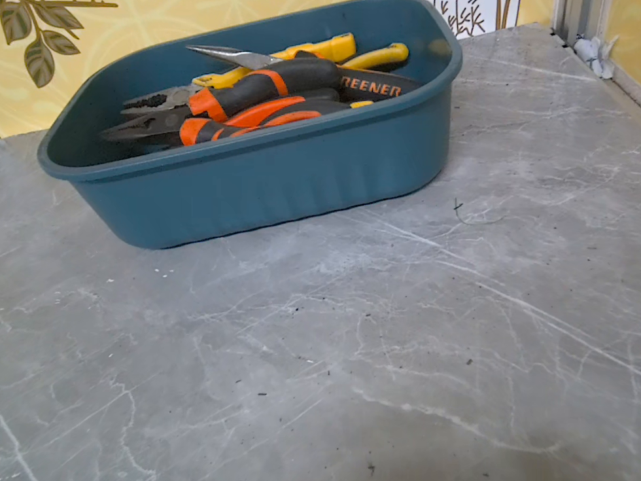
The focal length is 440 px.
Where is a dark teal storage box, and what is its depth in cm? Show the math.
Location: (356, 156)
Endpoints: (47, 171), (451, 81)
Size in pixels = √((451 - 47)² + (171 - 81)²) = 414 px
True size ≈ 21.9 cm
Depth = focal length × true size / size in pixels = 440 × 21.9 / 414 = 23.3 cm
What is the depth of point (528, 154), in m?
0.296
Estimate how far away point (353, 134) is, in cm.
23.6
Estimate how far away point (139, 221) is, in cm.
25.7
